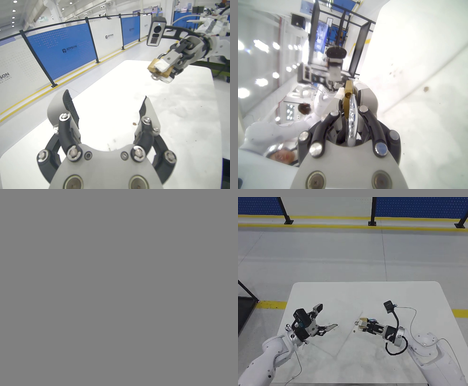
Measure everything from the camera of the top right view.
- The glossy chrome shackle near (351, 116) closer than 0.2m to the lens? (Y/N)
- Y
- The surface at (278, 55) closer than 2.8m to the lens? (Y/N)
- N
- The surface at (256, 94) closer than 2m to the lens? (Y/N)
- N
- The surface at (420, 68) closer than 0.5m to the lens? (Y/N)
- Y
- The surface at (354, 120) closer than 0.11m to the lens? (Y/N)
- Y
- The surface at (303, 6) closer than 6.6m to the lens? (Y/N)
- Y
